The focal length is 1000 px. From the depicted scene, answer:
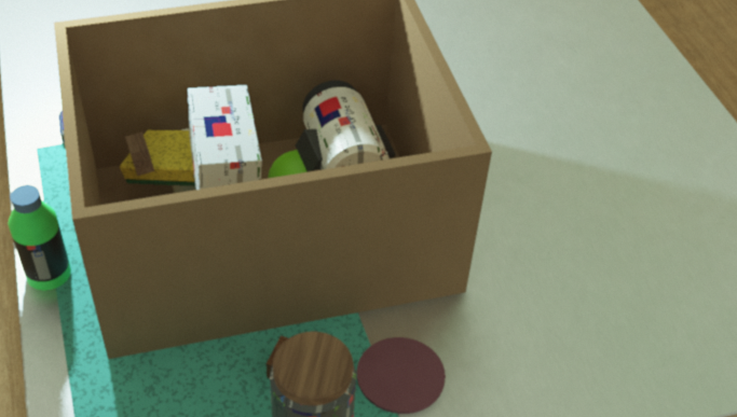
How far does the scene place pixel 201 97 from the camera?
107.2 cm

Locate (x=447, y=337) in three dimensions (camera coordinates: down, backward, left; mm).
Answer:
(141, -1091, -86)

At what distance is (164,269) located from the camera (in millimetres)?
971

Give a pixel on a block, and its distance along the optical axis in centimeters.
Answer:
(139,153), 110.0 centimeters

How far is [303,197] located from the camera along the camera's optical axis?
0.949m

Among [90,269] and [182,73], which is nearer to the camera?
[90,269]

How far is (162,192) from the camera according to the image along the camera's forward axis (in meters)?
1.215

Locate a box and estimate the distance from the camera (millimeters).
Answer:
(222, 137), 1033 millimeters

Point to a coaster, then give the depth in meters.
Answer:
(400, 375), 1.048 meters

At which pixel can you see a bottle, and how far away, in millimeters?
(38,239), 1049 millimeters

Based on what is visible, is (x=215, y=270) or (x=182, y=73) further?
(x=182, y=73)

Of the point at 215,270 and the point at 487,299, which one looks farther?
the point at 487,299

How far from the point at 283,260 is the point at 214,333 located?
0.128 metres

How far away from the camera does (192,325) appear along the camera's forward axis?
3.433ft

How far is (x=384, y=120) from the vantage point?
1.310 meters

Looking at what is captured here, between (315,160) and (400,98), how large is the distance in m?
0.158

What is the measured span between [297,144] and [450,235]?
22.5 cm

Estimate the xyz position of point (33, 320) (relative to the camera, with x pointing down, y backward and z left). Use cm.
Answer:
(12.3, -108.1, 36.5)

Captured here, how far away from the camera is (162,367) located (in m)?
1.045

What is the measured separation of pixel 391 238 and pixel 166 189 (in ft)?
1.100

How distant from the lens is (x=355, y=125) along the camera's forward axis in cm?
112.8
